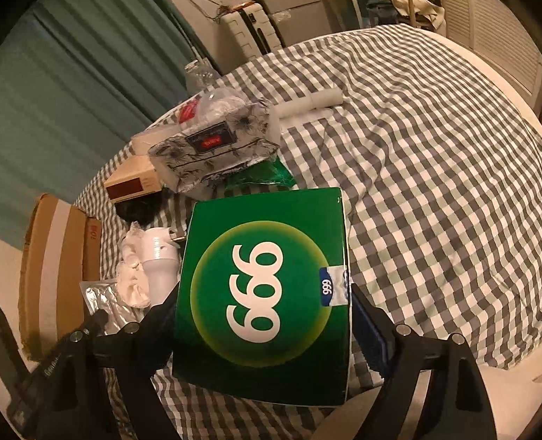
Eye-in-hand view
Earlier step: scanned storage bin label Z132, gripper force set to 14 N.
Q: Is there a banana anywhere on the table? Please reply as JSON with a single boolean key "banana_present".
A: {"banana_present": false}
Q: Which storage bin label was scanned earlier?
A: Z132
Q: Say how far the white roll at (x=321, y=99) is from the spot at (x=216, y=145). A rough figure will do. Spell it out.
A: fourteen centimetres
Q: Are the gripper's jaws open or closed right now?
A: Open, around the box
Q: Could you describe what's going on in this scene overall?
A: A black gripper reaches over a table covered with a black-and-white checkered cloth, with a green box between its jaws. Other items, including a clear plastic package, a white bottle-like object and a cardboard box, are clustered on the left side. A dark green fabric and some furniture are visible in the background.
Q: How much is the distance from the checkered cloth at (x=444, y=201) to the point at (x=376, y=284)? A rough figure will do. Spell it out.
A: ten centimetres
Q: Give the depth of the white roll at (x=321, y=99) relative to the camera. A rough figure will do. Spell it out.
A: twenty-two centimetres
